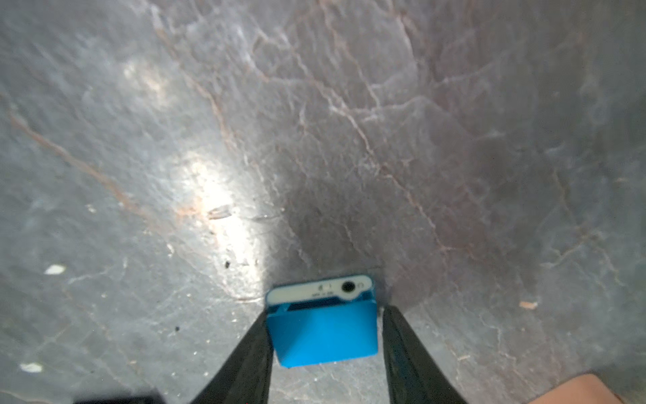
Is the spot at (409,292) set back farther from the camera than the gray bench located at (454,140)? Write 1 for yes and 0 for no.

1

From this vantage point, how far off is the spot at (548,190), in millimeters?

Roughly 76 mm from the viewpoint.

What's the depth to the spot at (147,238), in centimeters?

Roughly 7 cm.

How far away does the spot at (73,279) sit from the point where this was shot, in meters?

Approximately 0.08 m.

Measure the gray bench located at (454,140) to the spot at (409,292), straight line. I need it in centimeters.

Close to 6 cm.

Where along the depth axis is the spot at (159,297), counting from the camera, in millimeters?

It's about 84 mm away.

